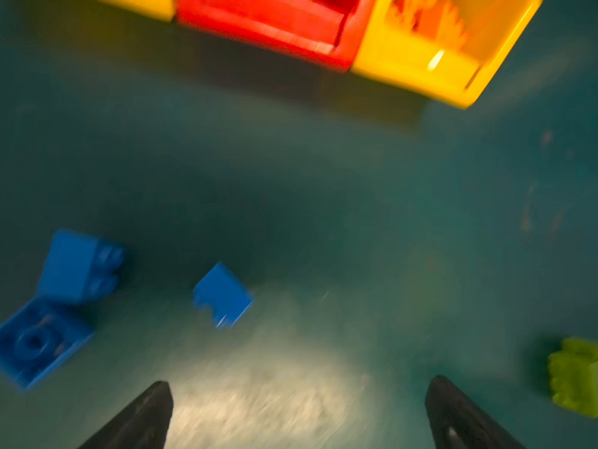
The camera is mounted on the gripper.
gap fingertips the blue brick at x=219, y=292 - 77 millimeters
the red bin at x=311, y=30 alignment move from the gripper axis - Right: 13 millimeters and up: 131 millimeters
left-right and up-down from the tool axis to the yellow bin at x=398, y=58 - Right: 77 millimeters and up: 117 millimeters
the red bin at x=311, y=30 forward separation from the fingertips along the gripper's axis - 147 millimeters
